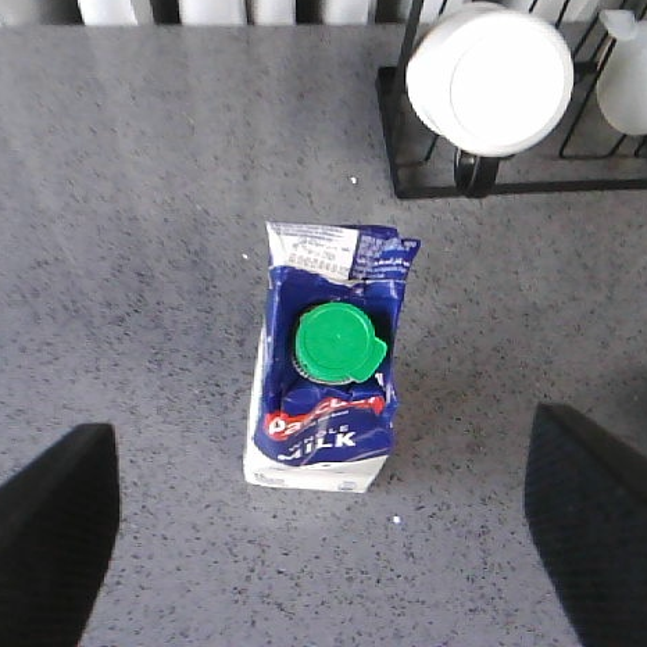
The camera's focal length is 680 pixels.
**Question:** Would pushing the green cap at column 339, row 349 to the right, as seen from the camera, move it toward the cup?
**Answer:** Yes

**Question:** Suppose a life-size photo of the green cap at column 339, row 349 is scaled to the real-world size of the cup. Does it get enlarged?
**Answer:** Yes

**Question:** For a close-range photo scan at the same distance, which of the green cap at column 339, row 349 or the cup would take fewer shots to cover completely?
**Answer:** The green cap

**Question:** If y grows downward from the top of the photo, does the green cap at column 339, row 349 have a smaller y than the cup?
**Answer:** No

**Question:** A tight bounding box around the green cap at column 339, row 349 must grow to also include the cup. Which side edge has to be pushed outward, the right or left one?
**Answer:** Right

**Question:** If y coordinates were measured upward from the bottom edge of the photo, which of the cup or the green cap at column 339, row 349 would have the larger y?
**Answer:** The cup

